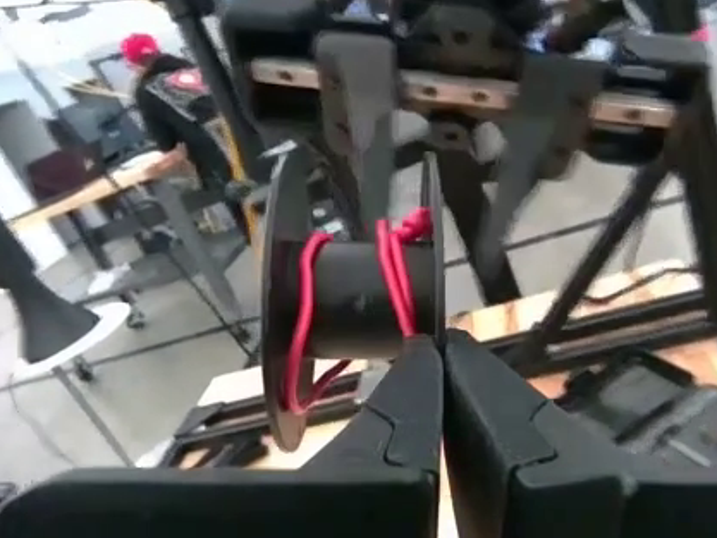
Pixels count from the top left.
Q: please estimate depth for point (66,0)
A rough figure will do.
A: 4.03 m.
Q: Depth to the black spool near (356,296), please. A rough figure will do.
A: 0.12 m.
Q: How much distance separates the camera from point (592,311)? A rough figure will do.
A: 0.70 m.
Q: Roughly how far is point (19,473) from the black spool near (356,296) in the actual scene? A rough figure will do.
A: 3.23 m.
